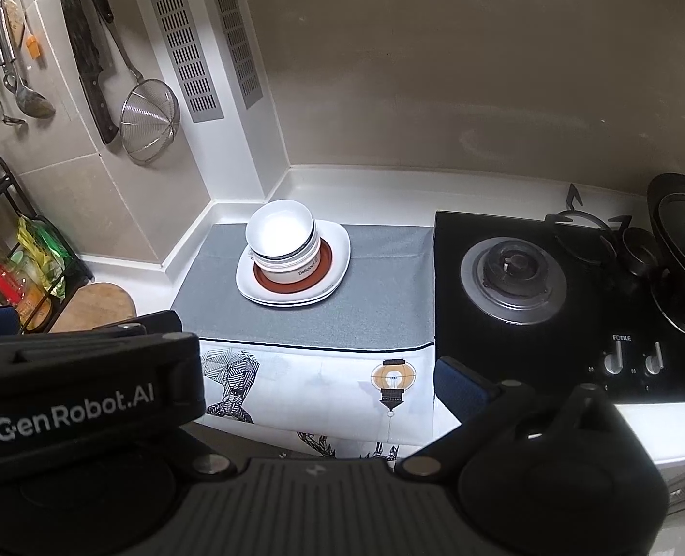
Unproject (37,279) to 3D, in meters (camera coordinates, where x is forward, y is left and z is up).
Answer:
(0.647, 0.733, -0.005)

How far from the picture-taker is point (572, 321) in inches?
20.75

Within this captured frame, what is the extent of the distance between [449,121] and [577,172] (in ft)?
1.065

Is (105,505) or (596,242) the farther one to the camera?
(596,242)

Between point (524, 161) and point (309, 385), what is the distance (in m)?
0.642

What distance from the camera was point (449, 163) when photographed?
0.763 m

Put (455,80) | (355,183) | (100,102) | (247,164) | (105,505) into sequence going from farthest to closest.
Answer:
1. (355,183)
2. (247,164)
3. (455,80)
4. (100,102)
5. (105,505)

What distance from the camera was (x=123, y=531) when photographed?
35 mm

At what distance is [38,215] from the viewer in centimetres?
62.7

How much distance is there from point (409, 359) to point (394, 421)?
0.100 meters

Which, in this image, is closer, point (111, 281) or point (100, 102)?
point (100, 102)

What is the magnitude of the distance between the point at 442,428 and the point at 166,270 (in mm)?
597

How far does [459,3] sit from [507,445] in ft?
2.348

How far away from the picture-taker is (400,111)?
70.2 centimetres

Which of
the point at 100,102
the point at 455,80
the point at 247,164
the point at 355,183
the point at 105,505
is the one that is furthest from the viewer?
the point at 355,183

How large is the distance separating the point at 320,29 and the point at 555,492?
2.534 ft

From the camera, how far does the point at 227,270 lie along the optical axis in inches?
27.92

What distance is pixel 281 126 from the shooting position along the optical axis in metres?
0.797

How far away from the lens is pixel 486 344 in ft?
1.734

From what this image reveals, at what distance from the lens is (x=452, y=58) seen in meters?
0.585

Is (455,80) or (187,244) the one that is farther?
(187,244)

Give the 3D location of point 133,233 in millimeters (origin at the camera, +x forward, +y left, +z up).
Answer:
(623, 408, 89)

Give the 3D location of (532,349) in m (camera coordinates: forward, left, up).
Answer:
(0.509, -0.303, -0.112)
